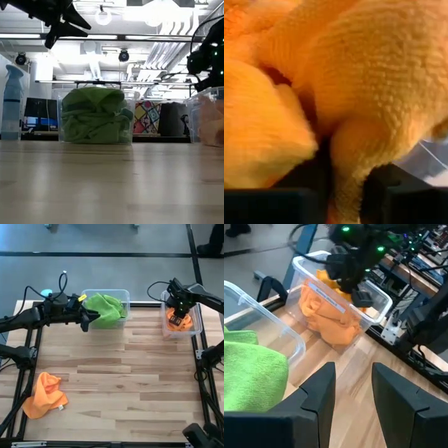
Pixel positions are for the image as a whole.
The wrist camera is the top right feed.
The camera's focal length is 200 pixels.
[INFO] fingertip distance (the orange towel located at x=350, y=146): 39 millimeters
